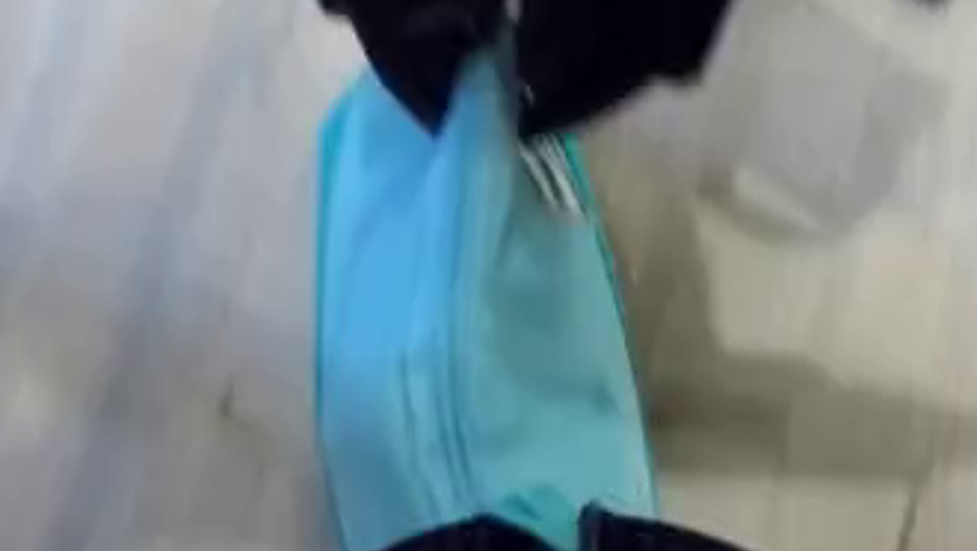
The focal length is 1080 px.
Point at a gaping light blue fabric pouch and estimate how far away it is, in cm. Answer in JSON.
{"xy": [478, 398], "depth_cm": 24.4}
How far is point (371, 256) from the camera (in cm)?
27.3
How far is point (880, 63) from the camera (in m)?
0.356
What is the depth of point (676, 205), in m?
0.345
